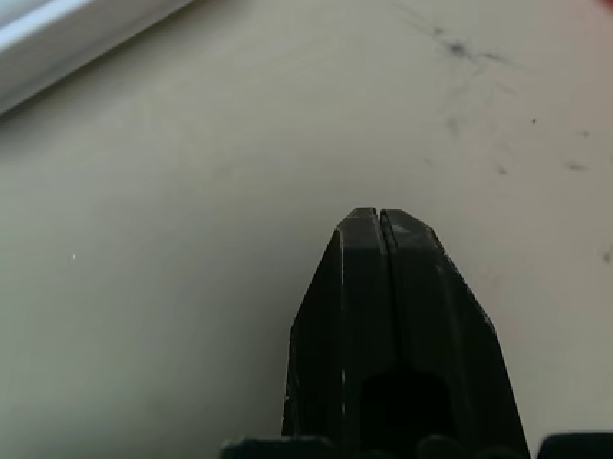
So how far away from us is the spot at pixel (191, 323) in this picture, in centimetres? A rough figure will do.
12 cm.

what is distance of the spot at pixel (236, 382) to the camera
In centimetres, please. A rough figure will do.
12 cm.

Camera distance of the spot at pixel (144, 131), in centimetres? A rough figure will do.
12 cm.

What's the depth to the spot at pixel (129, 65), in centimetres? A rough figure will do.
12 cm.

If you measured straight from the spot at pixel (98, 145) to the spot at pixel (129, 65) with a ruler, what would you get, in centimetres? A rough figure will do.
2 cm.

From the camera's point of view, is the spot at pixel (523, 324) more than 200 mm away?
No.

